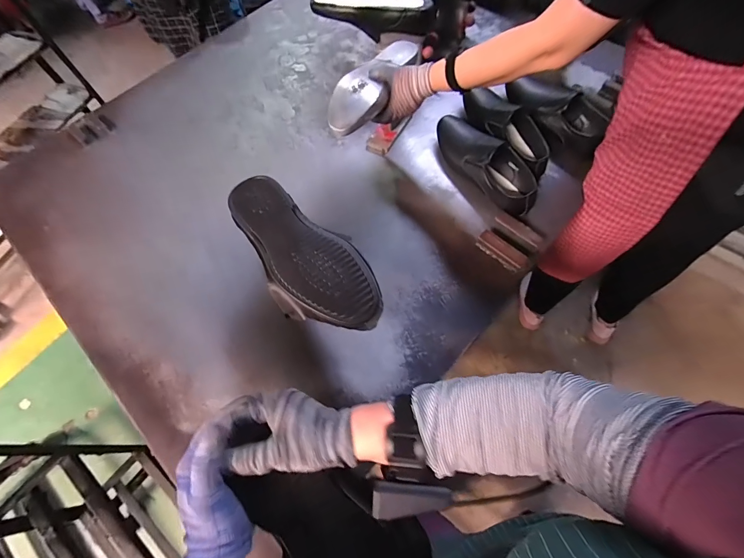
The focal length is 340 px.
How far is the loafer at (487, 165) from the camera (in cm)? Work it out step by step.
Edges: (438, 121), (535, 202)
Actual size ≈ 27.8 cm
Apparent size = √((535 - 438)² + (202 - 121)²) = 126 px
Depth = focal length · actual size / apparent size = 340 · 27.8 / 126 = 75.0 cm
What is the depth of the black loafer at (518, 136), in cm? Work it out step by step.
Edges: (465, 92), (548, 161)
Actual size ≈ 25.0 cm
Apparent size = √((548 - 465)² + (161 - 92)²) = 108 px
Depth = focal length · actual size / apparent size = 340 · 25.0 / 108 = 78.7 cm
